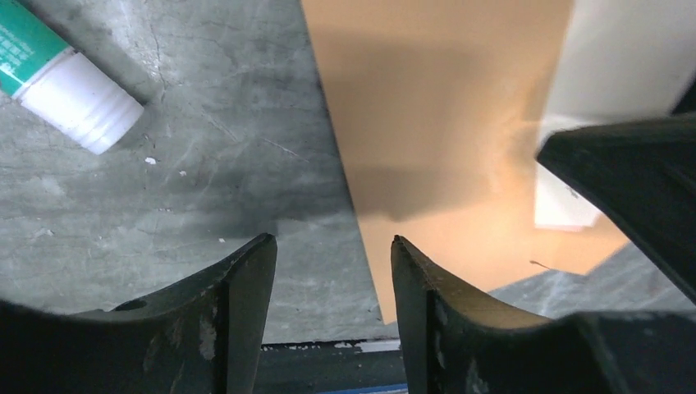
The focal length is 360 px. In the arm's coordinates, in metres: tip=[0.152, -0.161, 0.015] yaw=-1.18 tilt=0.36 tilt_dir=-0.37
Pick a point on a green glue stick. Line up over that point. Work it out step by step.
Green glue stick: pixel (52, 78)
Going straight down, the gripper lands at: (326, 222)
Error right in the image: about -0.071 m
Error up in the image: about 0.075 m
Image right, in the arm's axes = (cos(yaw), sin(yaw)) = (cos(-1.18), sin(-1.18)) = (0.381, -0.925)
Image up, in the arm's axes = (-sin(yaw), cos(yaw)) = (0.925, 0.381)
Move = error right * image right + error up * image up = -0.071 * (0.381, -0.925) + 0.075 * (0.925, 0.381) = (0.042, 0.094) m
Target = tip + move = (0.152, -0.161) + (0.042, 0.094) = (0.194, -0.067) m
Length of the move = sqrt(0.042^2 + 0.094^2) = 0.103 m
Lined up before moving (within 0.02 m)? 0.103 >= 0.02, so no
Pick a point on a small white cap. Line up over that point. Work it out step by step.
Small white cap: pixel (70, 94)
Going straight down, the gripper lands at: (326, 222)
Error right in the image: about -0.069 m
Error up in the image: about 0.069 m
Image right, in the arm's axes = (cos(yaw), sin(yaw)) = (cos(-1.18), sin(-1.18)) = (0.381, -0.925)
Image up, in the arm's axes = (-sin(yaw), cos(yaw)) = (0.925, 0.381)
Move = error right * image right + error up * image up = -0.069 * (0.381, -0.925) + 0.069 * (0.925, 0.381) = (0.038, 0.090) m
Target = tip + move = (0.152, -0.161) + (0.038, 0.090) = (0.190, -0.071) m
Length of the move = sqrt(0.038^2 + 0.090^2) = 0.098 m
Lined up before moving (within 0.02 m)? 0.098 >= 0.02, so no
